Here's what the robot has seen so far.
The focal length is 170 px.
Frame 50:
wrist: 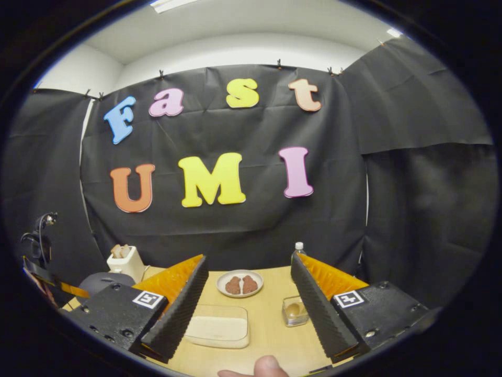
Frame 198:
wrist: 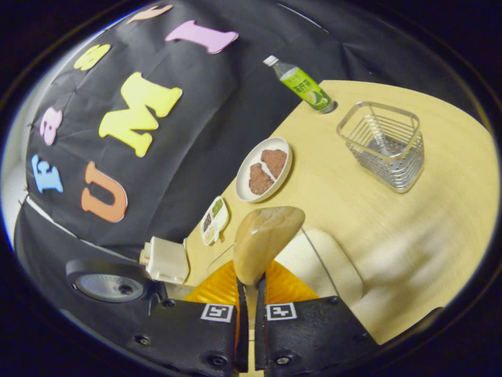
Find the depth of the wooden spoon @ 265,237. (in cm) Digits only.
8.1

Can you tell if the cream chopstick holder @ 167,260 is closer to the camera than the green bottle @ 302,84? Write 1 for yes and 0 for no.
0

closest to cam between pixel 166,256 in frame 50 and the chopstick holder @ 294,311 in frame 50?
chopstick holder @ 294,311 in frame 50

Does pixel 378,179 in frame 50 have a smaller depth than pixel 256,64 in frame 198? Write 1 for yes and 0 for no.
0

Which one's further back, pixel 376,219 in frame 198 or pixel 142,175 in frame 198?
pixel 142,175 in frame 198

